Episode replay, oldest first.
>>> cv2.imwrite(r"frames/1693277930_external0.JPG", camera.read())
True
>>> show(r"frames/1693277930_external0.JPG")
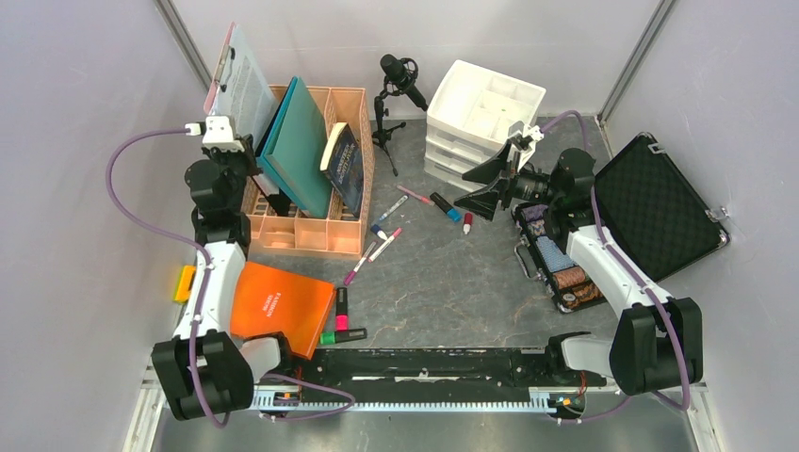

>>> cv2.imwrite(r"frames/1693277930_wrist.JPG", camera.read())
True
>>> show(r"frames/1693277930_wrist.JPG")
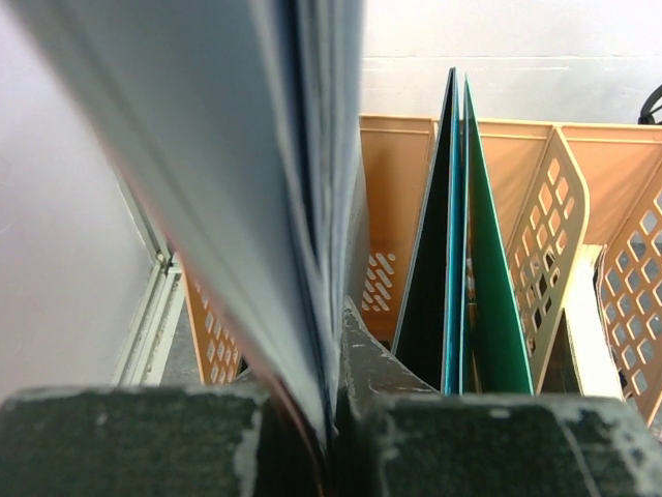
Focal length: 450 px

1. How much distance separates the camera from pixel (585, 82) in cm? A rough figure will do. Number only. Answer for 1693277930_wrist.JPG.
48
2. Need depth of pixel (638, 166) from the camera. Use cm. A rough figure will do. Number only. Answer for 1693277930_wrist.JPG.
31
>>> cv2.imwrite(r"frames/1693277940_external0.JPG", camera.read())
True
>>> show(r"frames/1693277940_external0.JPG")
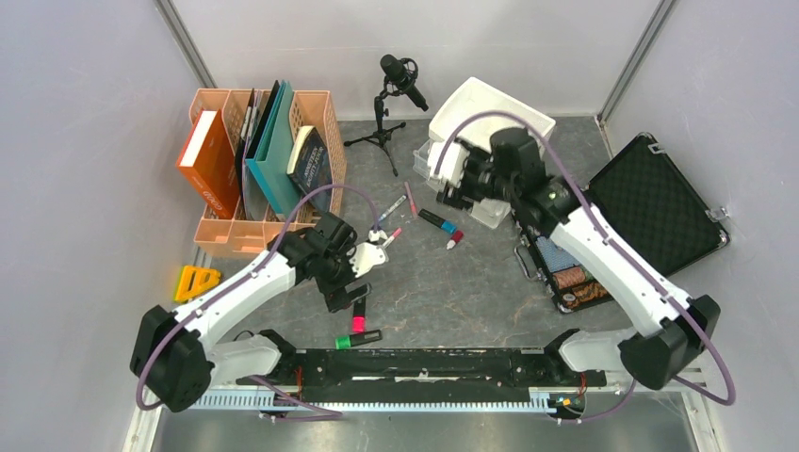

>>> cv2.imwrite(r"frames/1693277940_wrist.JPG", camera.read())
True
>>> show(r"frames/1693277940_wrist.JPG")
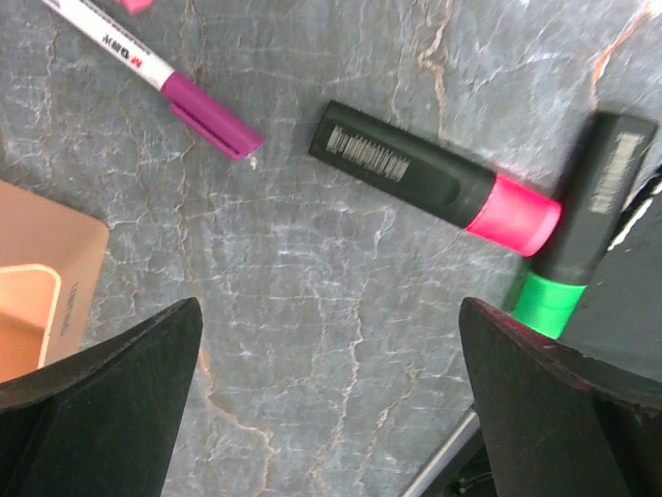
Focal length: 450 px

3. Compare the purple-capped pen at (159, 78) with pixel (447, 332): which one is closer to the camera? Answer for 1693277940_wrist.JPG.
purple-capped pen at (159, 78)
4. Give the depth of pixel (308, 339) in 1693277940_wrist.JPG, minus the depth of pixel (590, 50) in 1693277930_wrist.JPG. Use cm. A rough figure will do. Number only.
-22
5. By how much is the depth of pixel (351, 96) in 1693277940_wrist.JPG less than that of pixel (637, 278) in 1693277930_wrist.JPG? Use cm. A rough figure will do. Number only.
16
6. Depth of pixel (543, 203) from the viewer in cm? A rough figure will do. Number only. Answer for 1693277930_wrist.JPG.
31
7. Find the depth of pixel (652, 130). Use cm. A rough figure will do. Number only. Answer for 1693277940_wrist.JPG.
17
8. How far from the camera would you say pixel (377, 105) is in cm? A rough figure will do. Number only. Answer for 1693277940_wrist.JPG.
18
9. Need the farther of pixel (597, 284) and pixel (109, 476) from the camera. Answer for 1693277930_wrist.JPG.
pixel (597, 284)
